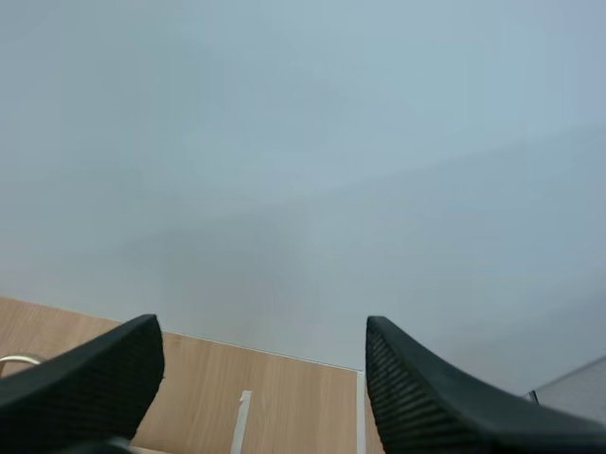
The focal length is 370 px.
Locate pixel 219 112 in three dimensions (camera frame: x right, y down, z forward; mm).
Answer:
(-61, -85, 260)

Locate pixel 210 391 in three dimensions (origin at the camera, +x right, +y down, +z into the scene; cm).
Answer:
(-12.6, 21.4, 48.5)

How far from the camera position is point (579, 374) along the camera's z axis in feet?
1.62

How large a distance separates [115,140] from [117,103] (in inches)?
1.39

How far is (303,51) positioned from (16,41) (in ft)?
0.62

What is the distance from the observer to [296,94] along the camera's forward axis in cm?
24.4

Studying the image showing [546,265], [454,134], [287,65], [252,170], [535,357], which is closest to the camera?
[287,65]

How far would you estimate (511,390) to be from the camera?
557mm

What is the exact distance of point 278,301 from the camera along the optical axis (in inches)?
17.24

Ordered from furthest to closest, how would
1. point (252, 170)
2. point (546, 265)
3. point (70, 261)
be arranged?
point (70, 261) → point (546, 265) → point (252, 170)

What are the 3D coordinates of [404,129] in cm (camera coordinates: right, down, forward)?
(6.9, -7.1, 25.5)

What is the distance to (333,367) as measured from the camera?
1.804 feet

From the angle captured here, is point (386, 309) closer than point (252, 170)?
No

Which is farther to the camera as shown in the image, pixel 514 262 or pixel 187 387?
pixel 187 387

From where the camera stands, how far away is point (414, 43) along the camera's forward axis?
21.2 cm

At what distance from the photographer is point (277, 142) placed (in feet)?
0.90

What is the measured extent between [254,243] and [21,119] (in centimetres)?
21.3

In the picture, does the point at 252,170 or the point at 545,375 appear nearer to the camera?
the point at 252,170

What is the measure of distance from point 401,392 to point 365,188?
0.23m

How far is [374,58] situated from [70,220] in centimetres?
32.9

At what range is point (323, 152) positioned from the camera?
0.28 m

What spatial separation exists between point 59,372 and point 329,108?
0.718 feet

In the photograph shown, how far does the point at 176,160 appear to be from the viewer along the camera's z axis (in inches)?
11.67
